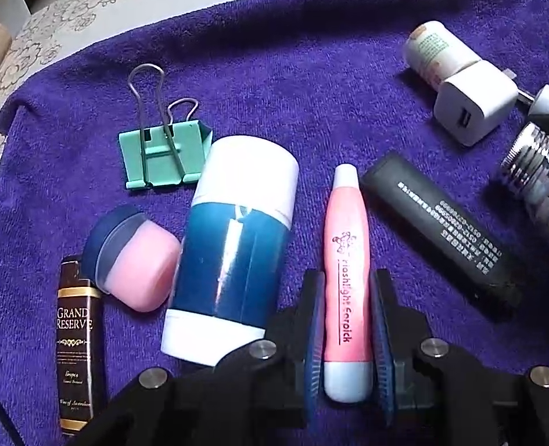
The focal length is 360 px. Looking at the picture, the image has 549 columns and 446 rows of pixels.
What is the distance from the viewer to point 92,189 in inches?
6.51

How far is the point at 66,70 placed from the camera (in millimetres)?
171

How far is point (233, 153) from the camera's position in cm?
11.7

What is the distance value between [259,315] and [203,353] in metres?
0.020

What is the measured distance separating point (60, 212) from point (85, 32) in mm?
190

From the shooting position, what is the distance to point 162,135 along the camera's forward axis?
147 millimetres

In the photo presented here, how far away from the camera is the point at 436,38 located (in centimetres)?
13.7

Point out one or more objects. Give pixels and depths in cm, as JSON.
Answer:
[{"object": "purple towel", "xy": [304, 60], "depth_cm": 17.7}, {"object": "black bar", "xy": [441, 237], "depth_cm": 11.8}, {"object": "pink flashlight earpick", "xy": [348, 281], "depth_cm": 11.8}, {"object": "white bottle", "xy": [435, 54], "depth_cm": 13.8}, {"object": "green binder clip", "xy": [162, 153], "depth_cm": 15.0}, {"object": "brown Grand Reserve tube", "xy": [76, 345], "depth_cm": 12.4}]

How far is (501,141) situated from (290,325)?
0.129 meters

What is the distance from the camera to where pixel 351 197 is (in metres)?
0.130

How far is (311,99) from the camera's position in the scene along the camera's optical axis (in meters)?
0.165

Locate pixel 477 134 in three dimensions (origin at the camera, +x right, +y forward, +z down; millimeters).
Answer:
(86, 131, -37)

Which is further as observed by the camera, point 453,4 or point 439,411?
point 453,4

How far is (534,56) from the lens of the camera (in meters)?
0.144

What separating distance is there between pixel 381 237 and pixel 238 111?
0.092m

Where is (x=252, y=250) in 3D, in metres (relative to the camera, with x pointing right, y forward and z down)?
(-0.007, 0.107, 0.008)

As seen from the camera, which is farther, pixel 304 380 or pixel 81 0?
pixel 81 0

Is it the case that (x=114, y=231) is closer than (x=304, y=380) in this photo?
No
